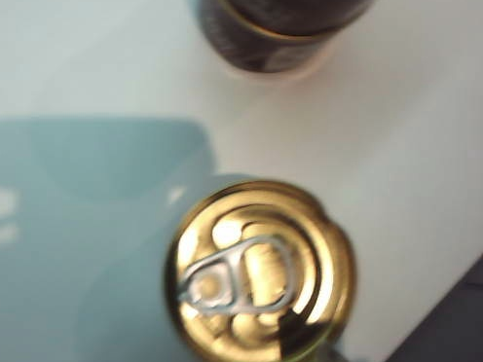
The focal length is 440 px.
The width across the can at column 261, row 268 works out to 5.3 centimetres.
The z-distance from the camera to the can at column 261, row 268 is 12.5 centimetres.
